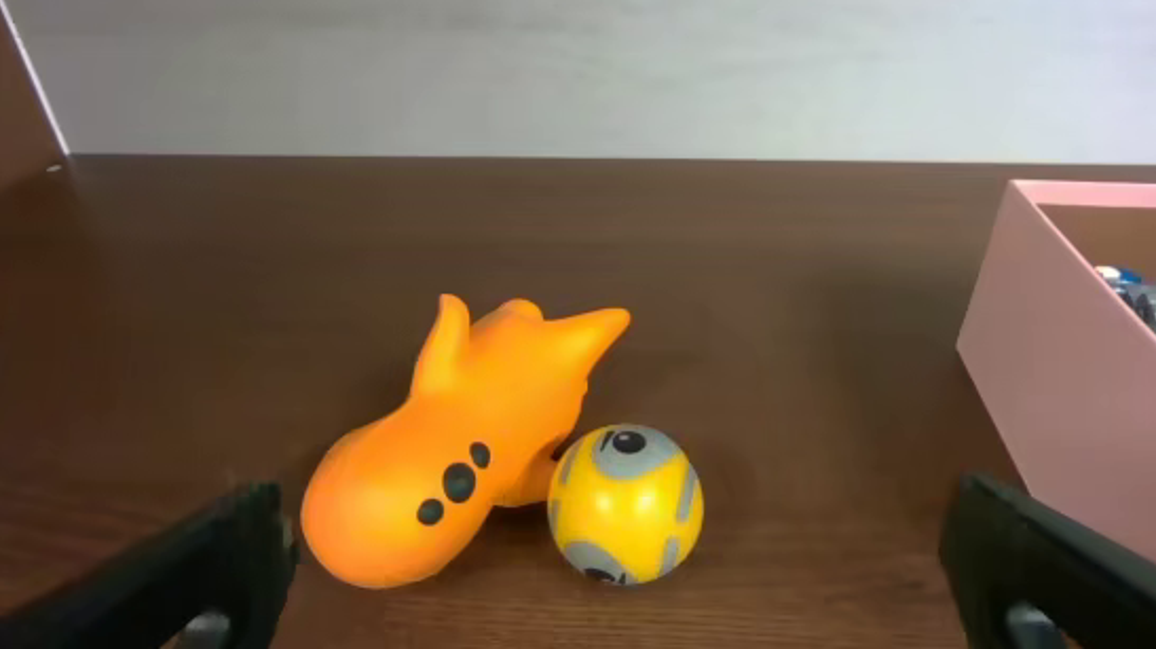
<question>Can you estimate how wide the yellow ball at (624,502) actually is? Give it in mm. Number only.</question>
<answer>57</answer>
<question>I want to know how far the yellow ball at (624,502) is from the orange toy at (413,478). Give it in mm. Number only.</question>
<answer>73</answer>
